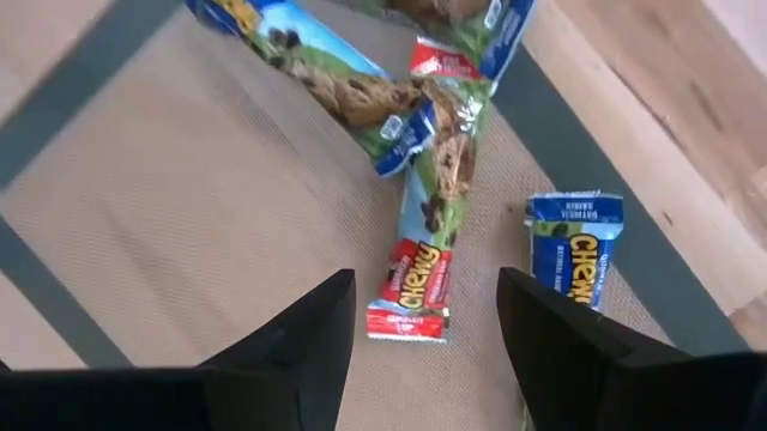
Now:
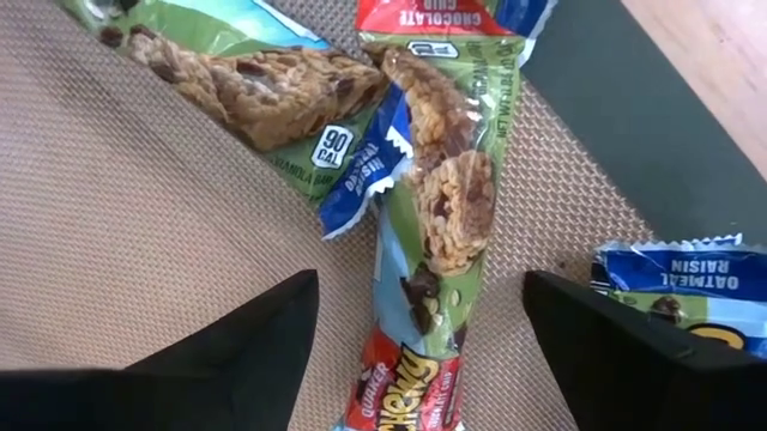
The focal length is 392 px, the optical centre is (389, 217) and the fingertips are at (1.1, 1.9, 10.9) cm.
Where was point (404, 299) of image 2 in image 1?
[422, 215]
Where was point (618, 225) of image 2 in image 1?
[540, 187]
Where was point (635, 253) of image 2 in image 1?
[548, 199]
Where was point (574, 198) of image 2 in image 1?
[517, 170]
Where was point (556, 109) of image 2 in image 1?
[509, 122]
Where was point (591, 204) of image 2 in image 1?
[525, 173]
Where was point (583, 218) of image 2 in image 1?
[521, 182]
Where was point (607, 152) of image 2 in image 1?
[535, 145]
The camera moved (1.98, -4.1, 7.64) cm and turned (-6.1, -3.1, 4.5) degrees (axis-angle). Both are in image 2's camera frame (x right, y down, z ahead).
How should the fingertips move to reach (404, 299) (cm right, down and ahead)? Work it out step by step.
Same point in image 1: (422, 215)
Lens distortion: small
With the camera's turn undone = (422, 215) rotated by (6.1, 3.1, -4.5) degrees = (442, 170)
Parallax in y = 170 − 299 = -129 px
Pixels from centre = 170 − 217 = -47 px
Depth = (focal length × move down − pixels from centre × move ahead) ÷ parallax = (392 × (-4.1) − (-47) × 7.64) ÷ (-129) = (-1607.2 − (-359.08)) ÷ (-129) = -1248.12 ÷ (-129) = 9.7 cm
Right of the camera = (x − centre x) × depth ÷ focal length = (404 − 389) × 9.7 ÷ 392 = 0.4 cm
Down from the camera = (y − centre y) × depth ÷ focal length = (299 − 217) × 9.7 ÷ 392 = 2.0 cm
From the fingertips = (right, down, depth) − fingertips = (0.4, 2.0, 9.7) − (1.1, 1.9, 10.9) = (-0.7, 0.1, -1.2) cm
Between the fingers? yes
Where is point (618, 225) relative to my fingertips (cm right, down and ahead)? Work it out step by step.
Same point in image 1: (540, 187)
Lens distortion: small
With the camera's turn undone = (540, 187) rotated by (6.1, 3.1, -4.5) degrees = (563, 130)
Parallax in y = 130 − 225 = -95 px
Pixels from centre = 130 − 217 = -87 px
Depth = (focal length × move down − pixels from centre × move ahead) ÷ parallax = (392 × (-4.1) − (-87) × 7.64) ÷ (-95) = (-1607.2 − (-664.68)) ÷ (-95) = -942.52 ÷ (-95) = 9.9 cm
Right of the camera = (x − centre x) × depth ÷ focal length = (618 − 389) × 9.9 ÷ 392 = 5.8 cm
Down from the camera = (y − centre y) × depth ÷ focal length = (225 − 217) × 9.9 ÷ 392 = 0.2 cm
From the fingertips = (right, down, depth) − fingertips = (5.8, 0.2, 9.9) − (1.1, 1.9, 10.9) = (4.7, -1.7, -1.0) cm
Between the fingers? no
